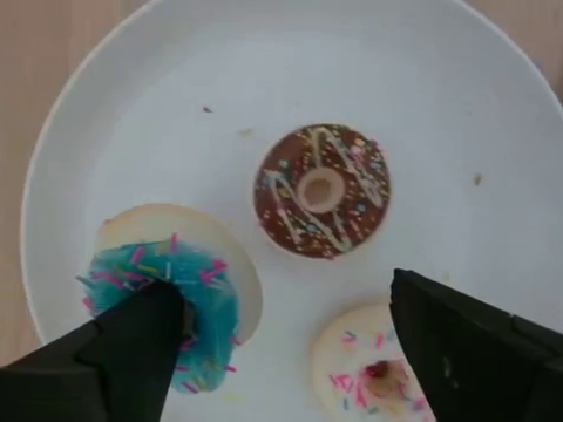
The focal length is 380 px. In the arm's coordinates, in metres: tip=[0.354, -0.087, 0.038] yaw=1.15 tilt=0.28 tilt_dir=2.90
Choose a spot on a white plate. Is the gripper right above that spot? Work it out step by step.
White plate: at (399, 68)
Going straight down, the gripper lands at: (280, 256)
Error right in the picture ≈ 0.042 m
Error up in the picture ≈ 0.069 m
Picture right, in the arm's axes = (cos(yaw), sin(yaw)) = (cos(1.15), sin(1.15)) = (0.408, 0.913)
Picture up, in the arm's axes = (-sin(yaw), cos(yaw)) = (-0.913, 0.408)
Move = error right · picture right + error up · picture up = 0.042 · (0.408, 0.913) + 0.069 · (-0.913, 0.408) = (-0.046, 0.066) m
Target = tip + move = (0.354, -0.087) + (-0.046, 0.066) = (0.308, -0.021) m
Distance to move = √((-0.046)² + 0.066²) = 0.080 m
Lined up (within 0.02 m)? 0.080 ≥ 0.02, so no
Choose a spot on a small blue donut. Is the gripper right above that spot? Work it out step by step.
Small blue donut: at (171, 261)
Going straight down, the gripper lands at: (280, 256)
Error right in the picture ≈ -0.026 m
Error up in the picture ≈ 0.010 m
Picture right, in the arm's axes = (cos(yaw), sin(yaw)) = (cos(1.15), sin(1.15)) = (0.408, 0.913)
Picture up, in the arm's axes = (-sin(yaw), cos(yaw)) = (-0.913, 0.408)
Move = error right · picture right + error up · picture up = -0.026 · (0.408, 0.913) + 0.010 · (-0.913, 0.408) = (-0.020, -0.020) m
Target = tip + move = (0.354, -0.087) + (-0.020, -0.020) = (0.334, -0.107) m
Distance to move = √((-0.020)² + (-0.020)²) = 0.028 m
Lined up (within 0.02 m)? 0.028 ≥ 0.02, so no
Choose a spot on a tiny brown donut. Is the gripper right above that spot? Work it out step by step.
Tiny brown donut: at (323, 175)
Going straight down, the gripper lands at: (280, 256)
Error right in the picture ≈ 0.013 m
Error up in the picture ≈ 0.031 m
Picture right, in the arm's axes = (cos(yaw), sin(yaw)) = (cos(1.15), sin(1.15)) = (0.408, 0.913)
Picture up, in the arm's axes = (-sin(yaw), cos(yaw)) = (-0.913, 0.408)
Move = error right · picture right + error up · picture up = 0.013 · (0.408, 0.913) + 0.031 · (-0.913, 0.408) = (-0.023, 0.025) m
Target = tip + move = (0.354, -0.087) + (-0.023, 0.025) = (0.331, -0.062) m
Distance to move = √((-0.023)² + 0.025²) = 0.034 m
Lined up (within 0.02 m)? 0.034 ≥ 0.02, so no
